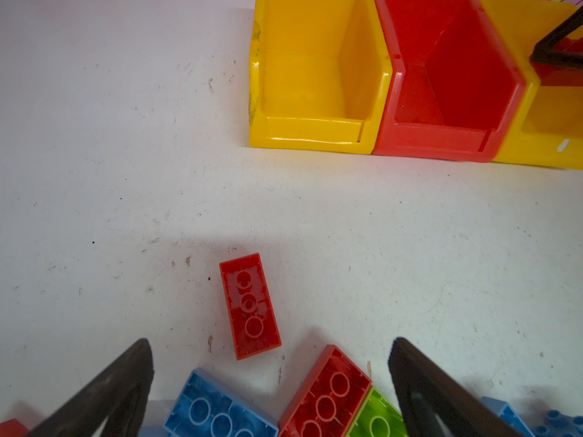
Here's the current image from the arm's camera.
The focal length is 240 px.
- Euclidean the green lego at <377, 416>–the spot at pixel <63, 358>: 0.222 m
- distance the blue lego at <218, 408> to the red lego at <247, 306>: 0.060 m
- distance between the spot at pixel <430, 183> and the spot at pixel <47, 402>: 0.366 m
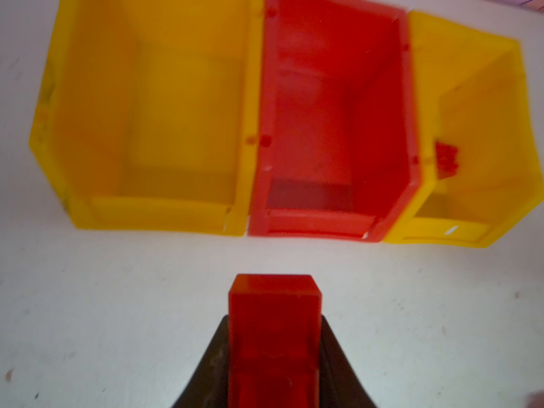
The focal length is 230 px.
- Euclidean the bins at <313, 220>–the spot at pixel <57, 173>: 0.172 m
- distance the spot at pixel <539, 330> to the red brick at <274, 296>: 0.383 m
- distance between the spot at pixel <252, 373> and the spot at pixel <56, 108>: 0.167 m
